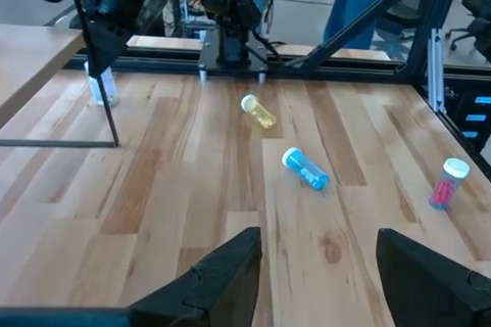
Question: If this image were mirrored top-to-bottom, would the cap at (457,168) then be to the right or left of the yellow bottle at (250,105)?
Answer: right

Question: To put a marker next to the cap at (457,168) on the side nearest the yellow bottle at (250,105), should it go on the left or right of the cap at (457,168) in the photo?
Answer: left

